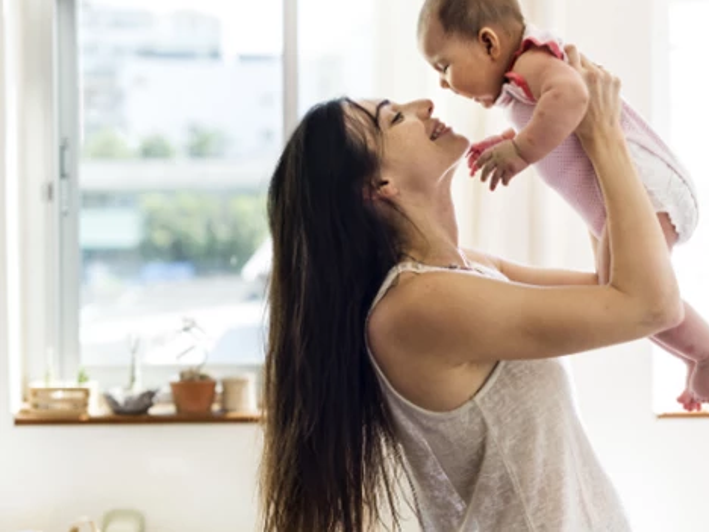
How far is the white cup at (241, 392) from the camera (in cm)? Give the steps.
Opposite edges: (239, 375), (239, 414)
Real size ≈ 10.7 cm
Size in the image = 414 - 375 = 39 px
Focal length ≈ 1100 px
Distance = focal length · real size / size in the image = 1100 · 10.7 / 39 = 301.8 cm
